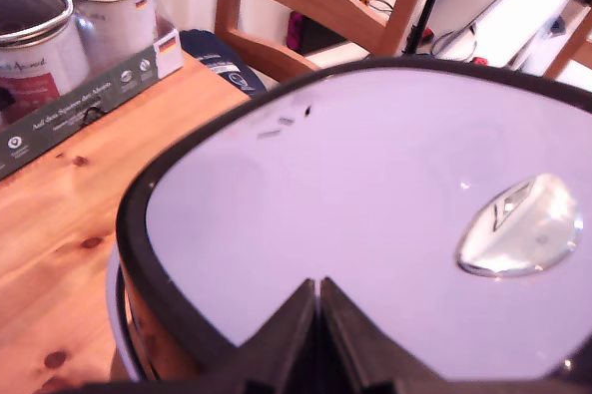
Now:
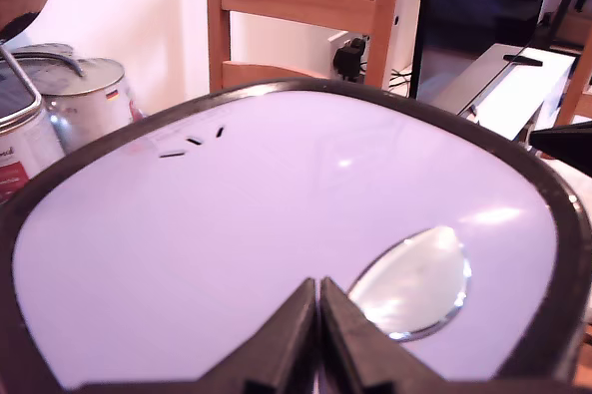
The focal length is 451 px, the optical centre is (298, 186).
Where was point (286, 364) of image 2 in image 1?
on the gripper
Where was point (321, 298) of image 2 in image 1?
on the gripper
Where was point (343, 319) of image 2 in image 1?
on the gripper
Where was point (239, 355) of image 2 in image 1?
on the gripper
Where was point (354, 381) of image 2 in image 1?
on the gripper
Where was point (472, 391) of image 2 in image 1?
on the gripper
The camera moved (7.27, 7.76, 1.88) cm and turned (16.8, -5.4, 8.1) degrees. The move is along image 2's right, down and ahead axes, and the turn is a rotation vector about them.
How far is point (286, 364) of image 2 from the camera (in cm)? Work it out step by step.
Match in image 1: it moves with the camera, so can't triangulate
Estimated depth ≈ 8.5 cm
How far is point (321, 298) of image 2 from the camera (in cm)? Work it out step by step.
Match in image 1: it moves with the camera, so can't triangulate
Estimated depth ≈ 11.7 cm
